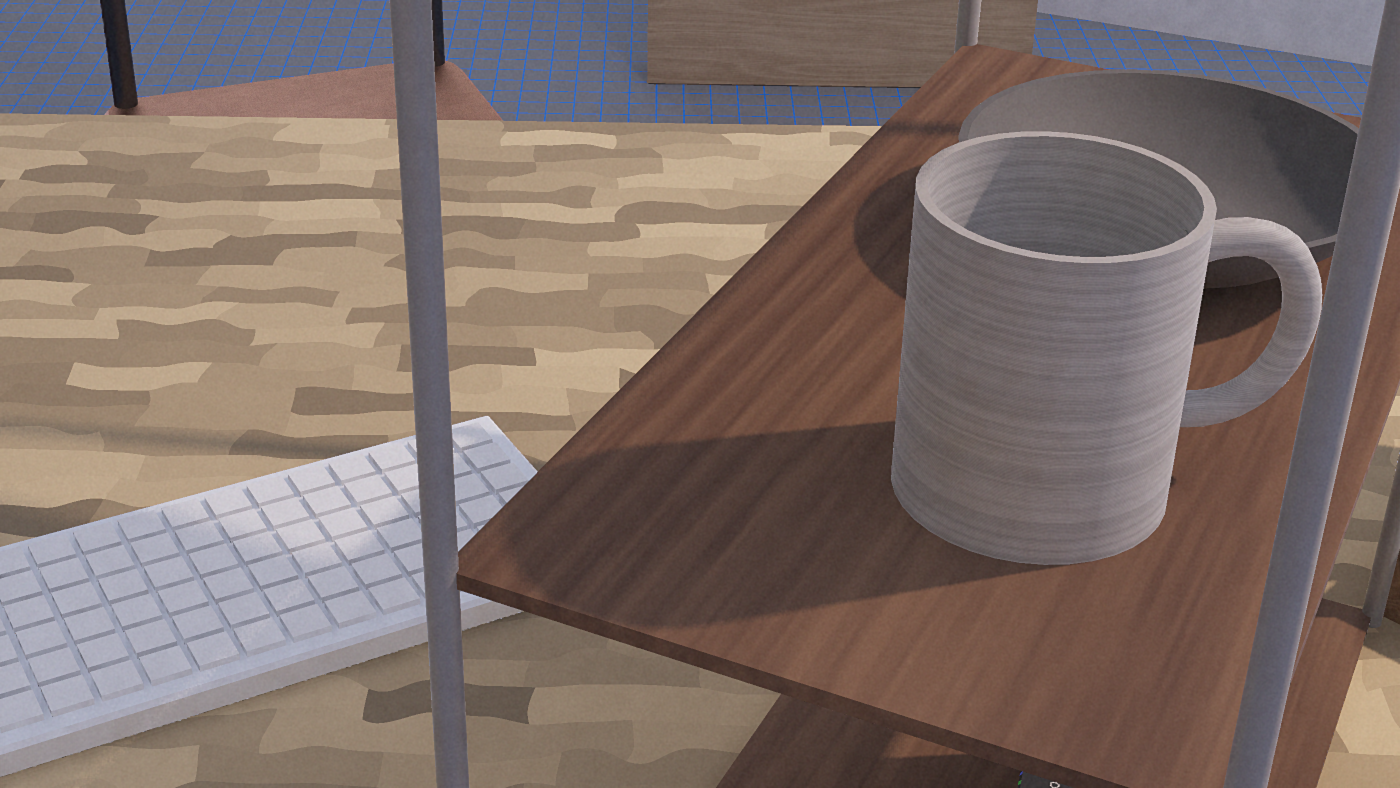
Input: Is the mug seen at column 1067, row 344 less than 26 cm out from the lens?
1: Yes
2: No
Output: 2
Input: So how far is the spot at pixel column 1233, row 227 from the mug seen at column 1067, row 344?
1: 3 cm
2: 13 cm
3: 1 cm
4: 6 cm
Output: 4
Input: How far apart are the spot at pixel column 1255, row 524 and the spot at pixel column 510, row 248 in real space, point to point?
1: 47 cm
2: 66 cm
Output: 2
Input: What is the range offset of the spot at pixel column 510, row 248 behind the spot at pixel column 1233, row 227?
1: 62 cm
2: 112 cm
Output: 1
